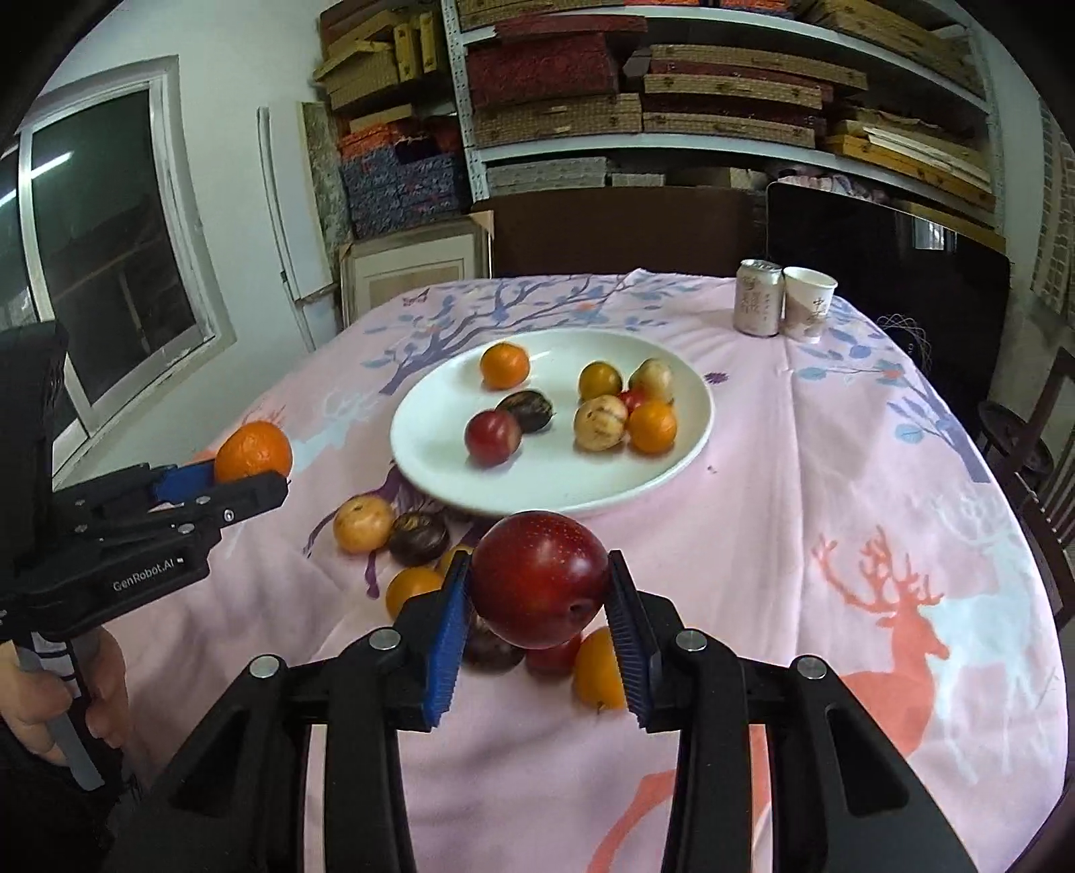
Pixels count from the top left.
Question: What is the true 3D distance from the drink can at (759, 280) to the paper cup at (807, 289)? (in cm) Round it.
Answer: 6

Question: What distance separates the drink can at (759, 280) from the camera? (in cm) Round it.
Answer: 42

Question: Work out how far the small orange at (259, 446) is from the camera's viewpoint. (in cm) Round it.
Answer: 17

